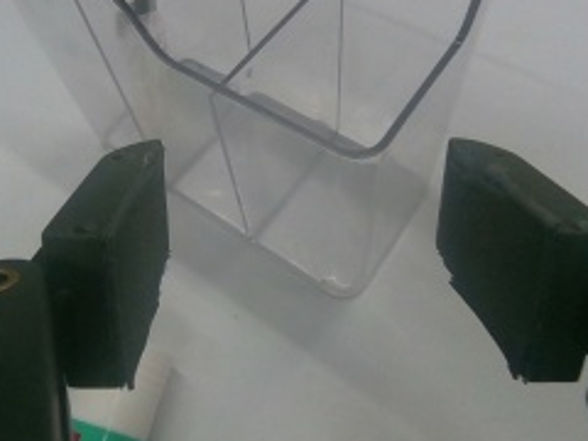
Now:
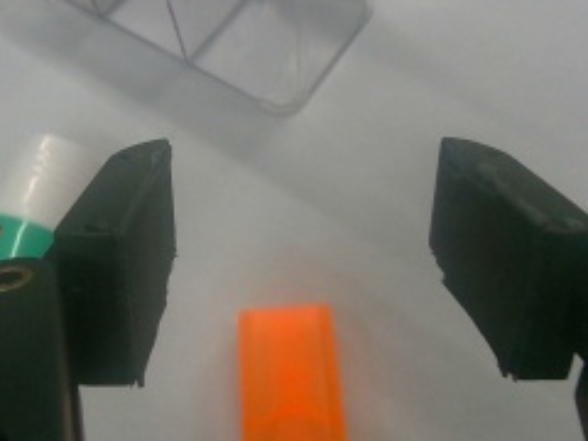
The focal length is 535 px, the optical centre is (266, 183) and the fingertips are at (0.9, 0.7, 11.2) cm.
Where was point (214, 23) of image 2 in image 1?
[276, 197]
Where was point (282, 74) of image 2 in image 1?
[345, 255]
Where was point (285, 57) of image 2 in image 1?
[348, 236]
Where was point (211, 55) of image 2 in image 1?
[273, 230]
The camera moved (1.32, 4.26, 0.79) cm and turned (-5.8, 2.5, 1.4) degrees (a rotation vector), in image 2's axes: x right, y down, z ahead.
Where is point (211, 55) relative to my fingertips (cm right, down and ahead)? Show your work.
Match in image 1: (273, 230)
Lens distortion: small
With the camera's turn undone = (273, 230) rotated by (5.8, -2.5, -1.4) degrees = (250, 176)
Disparity in y = 176 − 55 = 121 px
Pixels from centre = 176 − 183 = -7 px
Depth = (focal length × move down − pixels from centre × move ahead) ÷ disparity = (535 × 4.26 − (-7) × 0.79) ÷ 121 = (2279.1 − (-5.53)) ÷ 121 = 2284.63 ÷ 121 = 18.9 cm
Right of the camera = (x − centre x) × depth ÷ focal length = (211 − 266) × 18.9 ÷ 535 = -1.9 cm
Down from the camera = (y − centre y) × depth ÷ focal length = (55 − 183) × 18.9 ÷ 535 = -4.5 cm
Offset = (right, down, depth) − fingertips = (-1.9, -4.5, 18.9) − (0.9, 0.7, 11.2) = (-2.8, -5.2, 7.7) cm
Is that point where the fingertips would close? no
